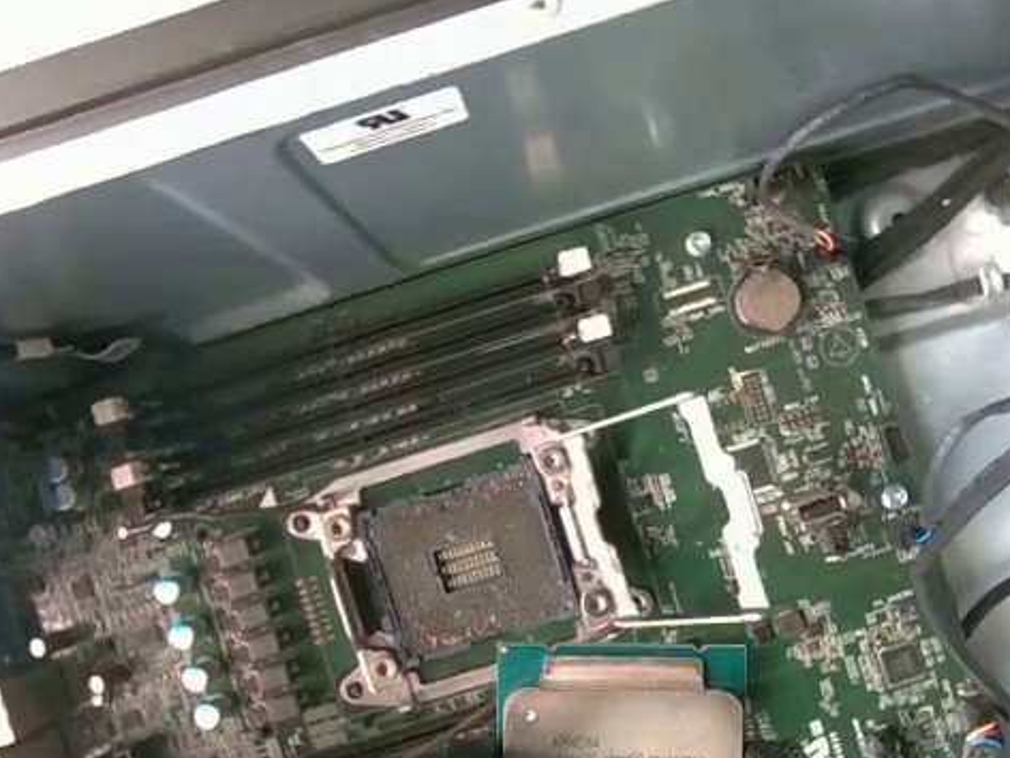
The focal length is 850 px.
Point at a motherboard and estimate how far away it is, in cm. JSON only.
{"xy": [266, 544], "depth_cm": 27.1}
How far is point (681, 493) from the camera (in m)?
0.27
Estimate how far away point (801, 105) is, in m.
0.22
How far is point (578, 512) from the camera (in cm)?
26.1
